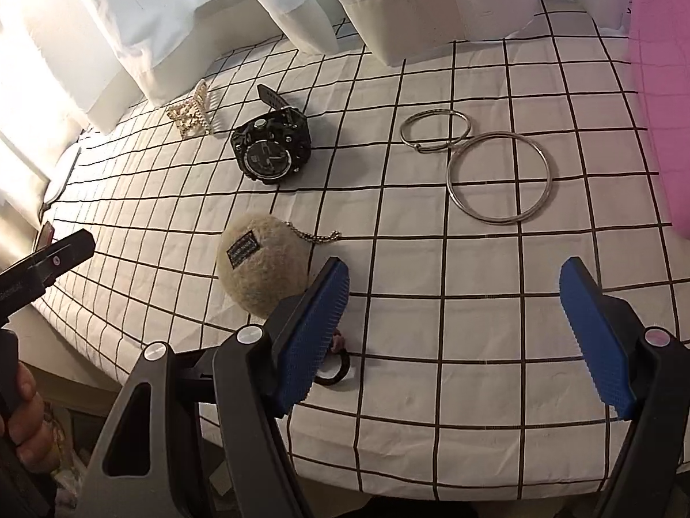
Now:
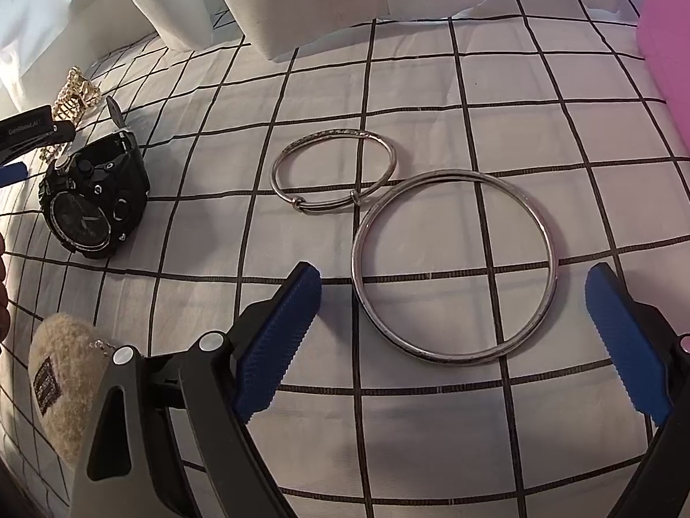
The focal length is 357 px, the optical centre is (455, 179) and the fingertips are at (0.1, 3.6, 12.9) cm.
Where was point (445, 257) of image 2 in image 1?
[494, 174]
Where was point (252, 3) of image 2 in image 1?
[376, 31]
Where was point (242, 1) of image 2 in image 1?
[369, 29]
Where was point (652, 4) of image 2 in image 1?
[633, 27]
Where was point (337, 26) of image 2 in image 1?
[432, 46]
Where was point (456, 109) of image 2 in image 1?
[505, 99]
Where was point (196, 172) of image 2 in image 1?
[348, 132]
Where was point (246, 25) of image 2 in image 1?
[372, 44]
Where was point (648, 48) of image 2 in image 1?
[632, 57]
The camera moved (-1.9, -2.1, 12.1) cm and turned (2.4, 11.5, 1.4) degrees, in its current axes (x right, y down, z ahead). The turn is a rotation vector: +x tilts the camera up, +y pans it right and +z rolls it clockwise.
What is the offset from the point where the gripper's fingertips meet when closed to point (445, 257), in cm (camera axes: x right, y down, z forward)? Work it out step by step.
Same point in image 1: (494, 174)
Lens distortion: small
With the camera's turn undone = (494, 174) rotated by (-2.4, -11.5, -1.4) degrees = (422, 189)
Parallax in y = 189 − 257 = -68 px
Pixels from centre = 189 − 179 = 10 px
Depth = (focal length × move down − pixels from centre × move ahead) ÷ parallax = (357 × (-2.1) − 10 × 12.1) ÷ (-68) = (-749.7 − 121) ÷ (-68) = -870.7 ÷ (-68) = 12.8 cm
Right of the camera = (x − centre x) × depth ÷ focal length = (445 − 455) × 12.8 ÷ 357 = -0.4 cm
Down from the camera = (y − centre y) × depth ÷ focal length = (257 − 179) × 12.8 ÷ 357 = 2.8 cm
Offset = (right, down, depth) − fingertips = (-0.4, 2.8, 12.8) − (0.1, 3.6, 12.9) = (-0.5, -0.8, -0.1) cm
Is that point where the fingertips would close? yes
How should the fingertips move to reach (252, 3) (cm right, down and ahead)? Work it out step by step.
Same point in image 1: (376, 31)
Lens distortion: too large to triangulate
Depth by eye ≈ 15.4 cm
Right of the camera ≈ -11.1 cm
Down from the camera ≈ -9.6 cm
Offset = (right, down, depth) − fingertips = (-11.1, -9.6, 15.4) − (0.1, 3.6, 12.9) = (-11.2, -13.2, 2.5) cm
Is that point where the fingertips would close? no
